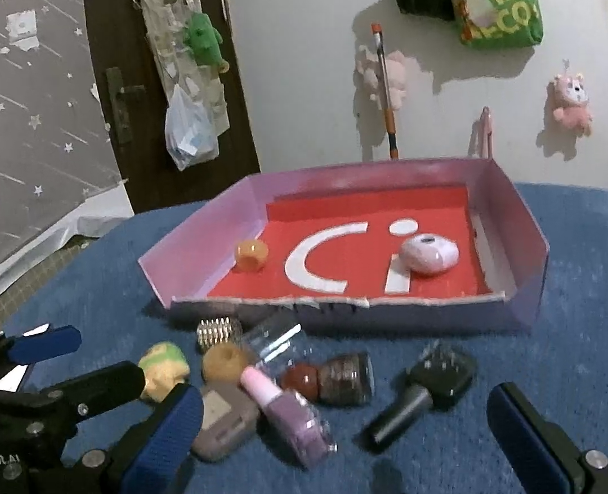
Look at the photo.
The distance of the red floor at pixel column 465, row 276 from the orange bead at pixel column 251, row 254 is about 0.205 metres.
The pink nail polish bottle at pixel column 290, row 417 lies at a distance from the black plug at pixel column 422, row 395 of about 0.073 metres.
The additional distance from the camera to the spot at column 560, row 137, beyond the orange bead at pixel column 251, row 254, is 0.733 metres.
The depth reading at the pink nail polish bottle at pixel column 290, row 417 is 0.157 metres.
